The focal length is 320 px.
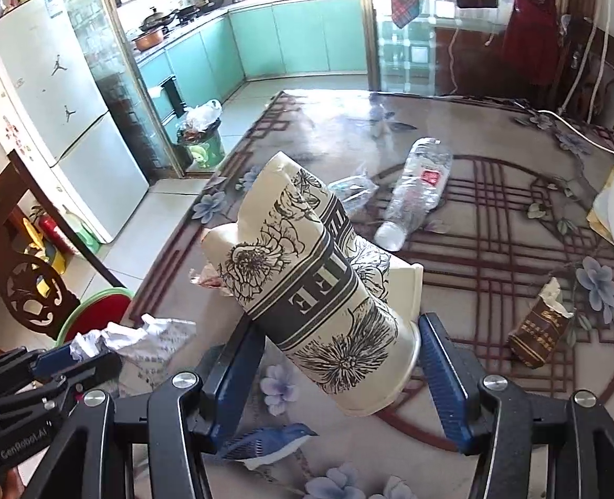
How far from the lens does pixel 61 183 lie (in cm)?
129.8

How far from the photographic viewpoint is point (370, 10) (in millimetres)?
865

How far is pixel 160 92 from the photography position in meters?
1.782

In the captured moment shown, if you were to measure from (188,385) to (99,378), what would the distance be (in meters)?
0.140

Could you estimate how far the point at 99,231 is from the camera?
1574mm

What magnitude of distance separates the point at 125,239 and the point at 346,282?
1890mm

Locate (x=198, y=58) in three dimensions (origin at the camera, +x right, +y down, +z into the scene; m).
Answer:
(-0.847, -1.409, 2.031)

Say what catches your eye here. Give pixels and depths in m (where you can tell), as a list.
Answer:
- clear plastic bottle [415,192]
- torn brown pack [541,326]: 0.252 m

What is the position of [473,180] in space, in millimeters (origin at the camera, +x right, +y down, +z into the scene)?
(246, -102, 427)

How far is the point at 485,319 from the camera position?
0.302 metres

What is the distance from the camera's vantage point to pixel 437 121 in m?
0.537

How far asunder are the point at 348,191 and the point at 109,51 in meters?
1.737

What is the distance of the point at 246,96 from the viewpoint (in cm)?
247.1

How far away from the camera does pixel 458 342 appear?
0.962 feet

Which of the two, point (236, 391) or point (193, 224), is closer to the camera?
point (236, 391)

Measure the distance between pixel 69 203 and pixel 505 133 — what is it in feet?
6.315

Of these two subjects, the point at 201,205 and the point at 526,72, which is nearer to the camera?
the point at 201,205

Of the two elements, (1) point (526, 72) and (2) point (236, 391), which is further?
(1) point (526, 72)
